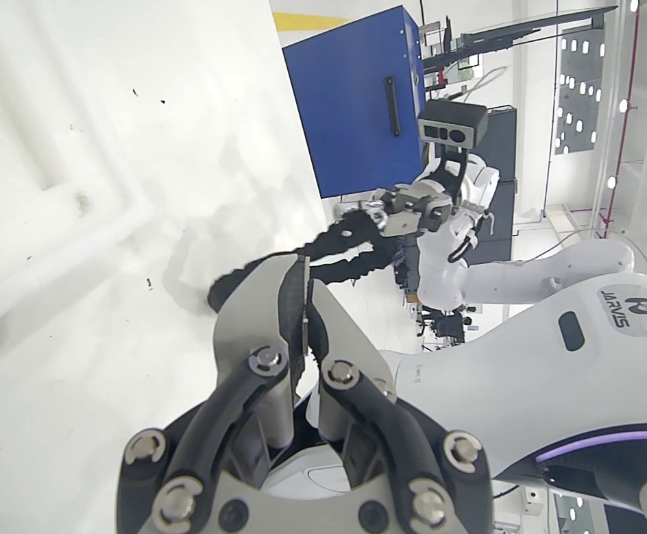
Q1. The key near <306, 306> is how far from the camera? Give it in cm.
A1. 12

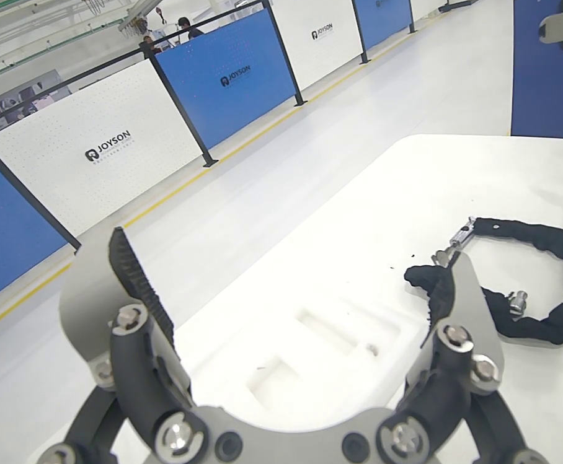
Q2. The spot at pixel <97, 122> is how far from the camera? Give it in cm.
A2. 234

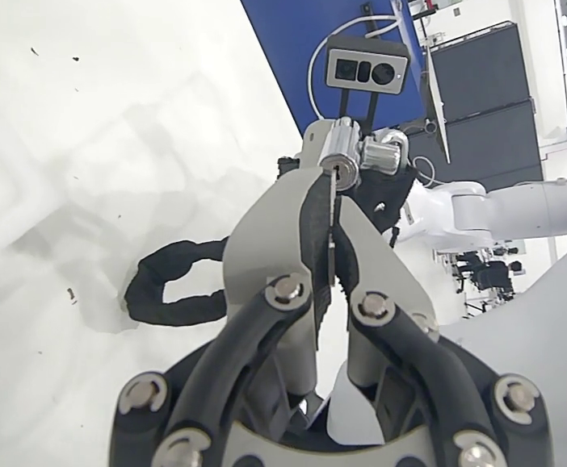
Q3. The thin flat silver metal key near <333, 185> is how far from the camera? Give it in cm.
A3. 13

